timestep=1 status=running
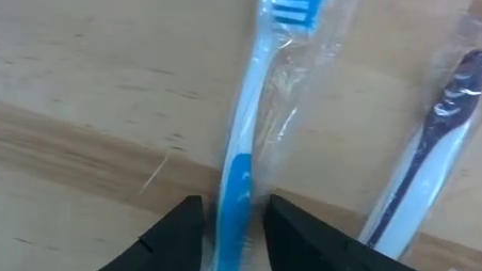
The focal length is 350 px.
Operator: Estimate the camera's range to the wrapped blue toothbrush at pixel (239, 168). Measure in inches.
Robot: 4.1
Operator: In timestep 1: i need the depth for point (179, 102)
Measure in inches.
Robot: 3.9
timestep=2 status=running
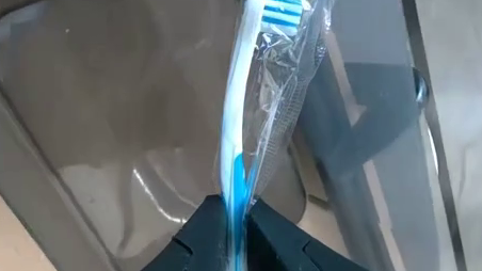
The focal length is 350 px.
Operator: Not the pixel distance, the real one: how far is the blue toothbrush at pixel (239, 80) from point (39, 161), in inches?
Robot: 3.9
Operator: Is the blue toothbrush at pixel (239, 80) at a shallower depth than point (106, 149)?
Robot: yep
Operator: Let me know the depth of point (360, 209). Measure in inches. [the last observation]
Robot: 8.6
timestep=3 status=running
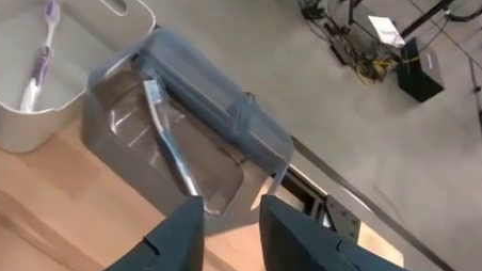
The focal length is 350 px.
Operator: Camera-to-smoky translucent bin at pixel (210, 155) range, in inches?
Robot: 16.4
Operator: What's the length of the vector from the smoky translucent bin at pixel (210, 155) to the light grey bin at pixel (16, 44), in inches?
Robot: 9.5
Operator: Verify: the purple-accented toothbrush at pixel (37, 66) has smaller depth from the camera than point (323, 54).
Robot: yep
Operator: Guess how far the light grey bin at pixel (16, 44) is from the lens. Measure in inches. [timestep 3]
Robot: 13.6
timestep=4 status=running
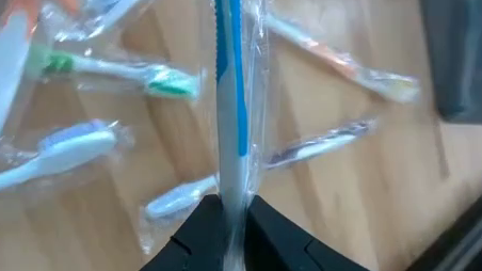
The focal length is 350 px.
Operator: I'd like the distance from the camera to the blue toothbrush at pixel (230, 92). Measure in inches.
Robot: 3.6
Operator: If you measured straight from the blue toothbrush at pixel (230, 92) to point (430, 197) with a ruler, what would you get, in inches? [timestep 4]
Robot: 12.5
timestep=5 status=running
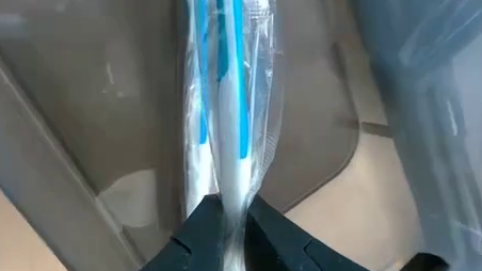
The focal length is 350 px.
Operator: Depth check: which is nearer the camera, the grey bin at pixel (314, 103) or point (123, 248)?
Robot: point (123, 248)
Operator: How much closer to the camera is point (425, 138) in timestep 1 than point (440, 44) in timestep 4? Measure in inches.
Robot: 8.5
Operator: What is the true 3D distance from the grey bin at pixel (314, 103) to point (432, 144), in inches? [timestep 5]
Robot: 2.2
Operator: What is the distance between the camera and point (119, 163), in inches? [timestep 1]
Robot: 3.9
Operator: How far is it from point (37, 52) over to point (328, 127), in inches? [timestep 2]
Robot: 5.8
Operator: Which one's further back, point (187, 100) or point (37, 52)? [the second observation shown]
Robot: point (187, 100)
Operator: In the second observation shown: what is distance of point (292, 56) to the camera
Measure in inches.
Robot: 4.8
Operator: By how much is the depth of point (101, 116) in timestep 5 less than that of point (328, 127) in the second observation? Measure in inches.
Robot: 3.1
